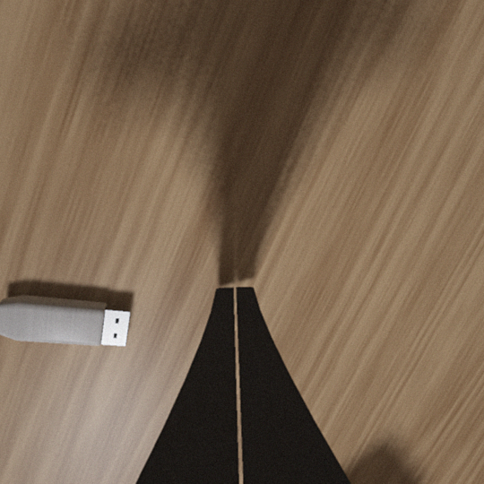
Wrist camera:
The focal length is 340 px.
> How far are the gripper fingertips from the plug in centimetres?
6.3 cm
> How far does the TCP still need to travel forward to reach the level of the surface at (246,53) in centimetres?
2.1 cm
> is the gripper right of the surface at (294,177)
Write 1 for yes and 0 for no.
0
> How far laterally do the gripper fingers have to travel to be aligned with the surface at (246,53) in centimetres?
0.5 cm to the right
